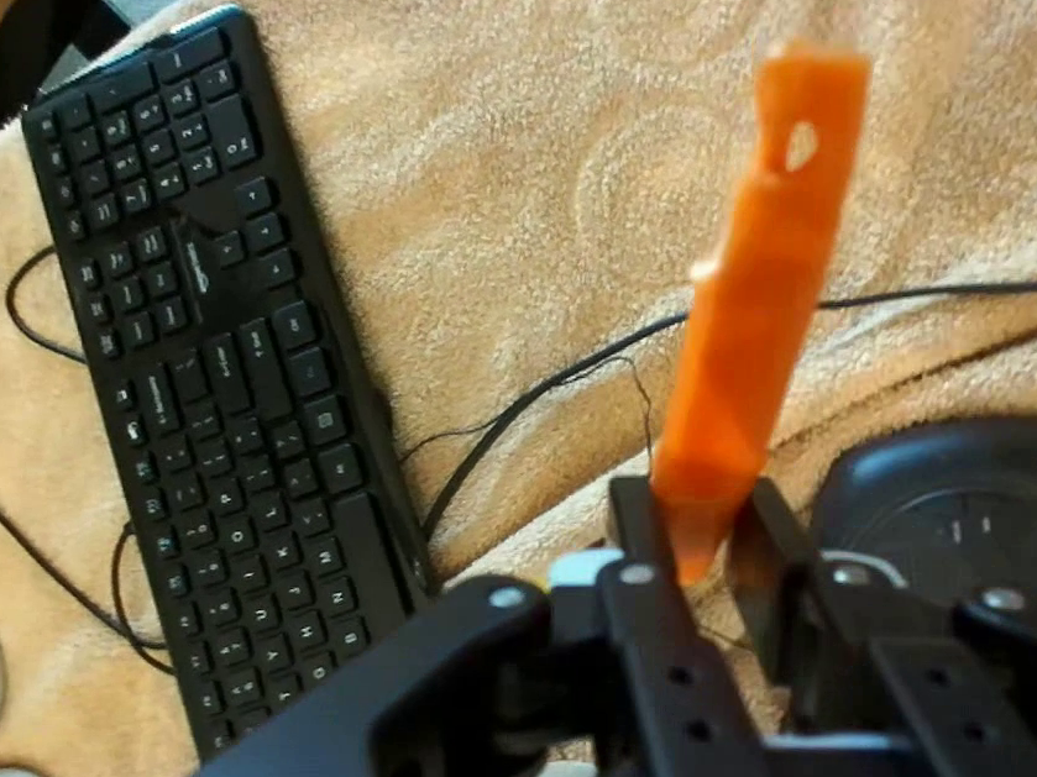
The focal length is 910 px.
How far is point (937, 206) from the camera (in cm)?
37.0
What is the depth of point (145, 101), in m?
0.453
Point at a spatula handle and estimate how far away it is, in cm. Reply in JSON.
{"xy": [758, 302], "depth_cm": 12.8}
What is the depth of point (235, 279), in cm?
43.6
